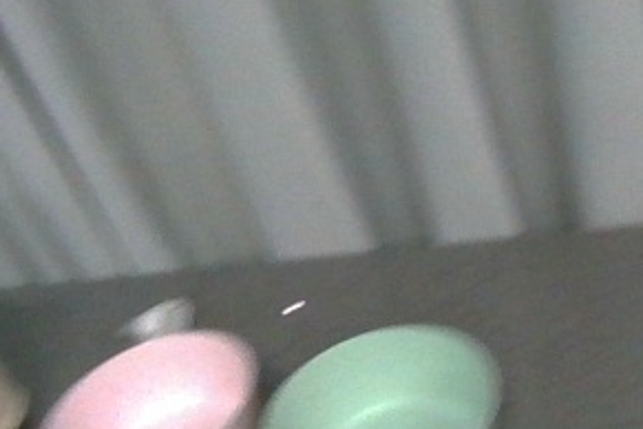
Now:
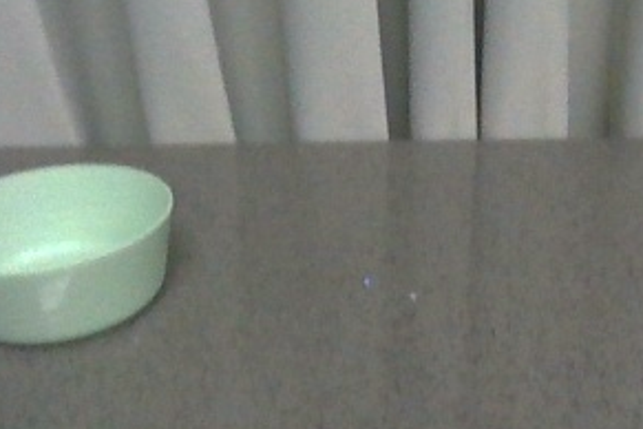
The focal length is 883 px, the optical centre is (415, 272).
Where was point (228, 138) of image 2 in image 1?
[512, 230]
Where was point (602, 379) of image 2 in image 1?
out of view
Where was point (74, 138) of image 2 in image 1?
[363, 240]
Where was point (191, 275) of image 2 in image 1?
out of view
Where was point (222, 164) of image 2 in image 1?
[513, 268]
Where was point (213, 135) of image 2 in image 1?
[496, 228]
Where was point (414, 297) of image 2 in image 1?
out of view
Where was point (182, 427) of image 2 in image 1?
out of view
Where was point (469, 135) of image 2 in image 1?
out of view
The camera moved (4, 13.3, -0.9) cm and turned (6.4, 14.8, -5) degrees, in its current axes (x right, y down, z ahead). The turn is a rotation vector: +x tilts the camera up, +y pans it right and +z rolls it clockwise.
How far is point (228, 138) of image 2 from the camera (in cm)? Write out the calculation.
Match in image 1: (512, 230)
Lens distortion: small
Corrected for the turn = (512, 230) rotated by (-6.4, -14.8, 5) degrees = (282, 328)
Shift in y = 328 − 138 = 190 px
Pixels from centre = 328 − 272 = 56 px
Depth = (focal length × move down − pixels from centre × move ahead) ÷ shift = (883 × 13.3 − 56 × (-0.9)) ÷ 190 = (11743.9 − (-50.4)) ÷ 190 = 11794.3 ÷ 190 = 62.1 cm
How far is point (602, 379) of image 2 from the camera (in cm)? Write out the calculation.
Match in image 1: out of view, so can't triangulate
Depth by eye ≈ 37.7 cm
